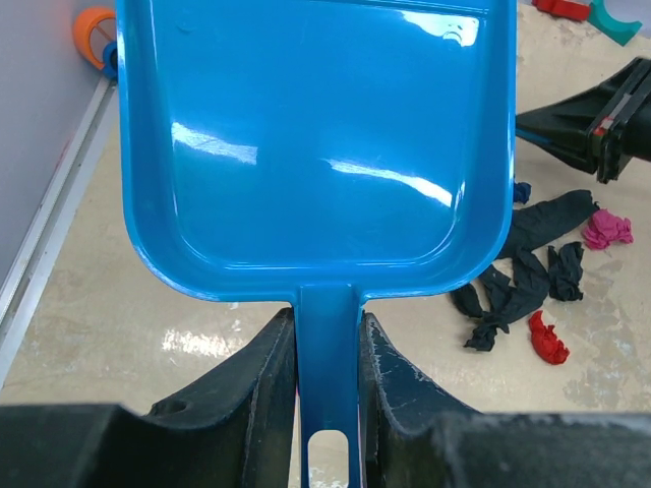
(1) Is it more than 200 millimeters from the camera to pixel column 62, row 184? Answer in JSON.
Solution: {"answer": true}
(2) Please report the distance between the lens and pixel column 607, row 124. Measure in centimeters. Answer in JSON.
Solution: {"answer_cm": 34.9}
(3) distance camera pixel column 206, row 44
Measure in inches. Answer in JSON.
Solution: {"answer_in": 5.5}
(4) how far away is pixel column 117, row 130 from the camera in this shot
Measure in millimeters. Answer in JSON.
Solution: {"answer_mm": 471}
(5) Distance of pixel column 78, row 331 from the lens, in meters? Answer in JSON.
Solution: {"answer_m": 0.396}
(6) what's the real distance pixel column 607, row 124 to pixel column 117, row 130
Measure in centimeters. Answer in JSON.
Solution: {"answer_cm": 47.0}
